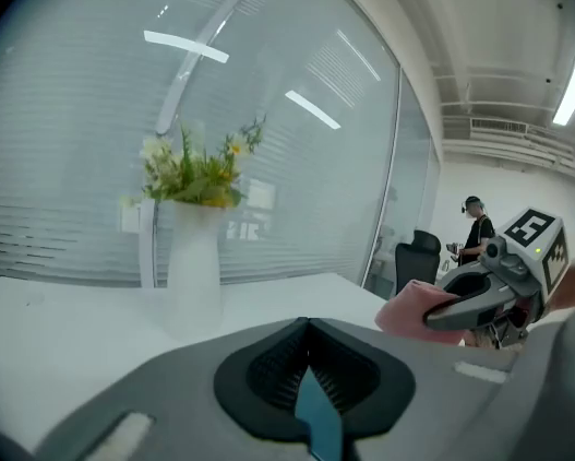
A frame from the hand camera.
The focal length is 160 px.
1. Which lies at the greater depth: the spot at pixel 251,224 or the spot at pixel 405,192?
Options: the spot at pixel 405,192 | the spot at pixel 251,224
the spot at pixel 405,192
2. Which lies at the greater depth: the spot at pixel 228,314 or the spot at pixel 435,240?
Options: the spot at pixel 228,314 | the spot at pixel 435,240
the spot at pixel 435,240
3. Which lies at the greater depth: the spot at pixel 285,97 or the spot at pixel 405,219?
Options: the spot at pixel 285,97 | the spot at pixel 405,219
the spot at pixel 405,219
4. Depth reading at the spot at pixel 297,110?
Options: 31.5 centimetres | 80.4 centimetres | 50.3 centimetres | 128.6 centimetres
50.3 centimetres
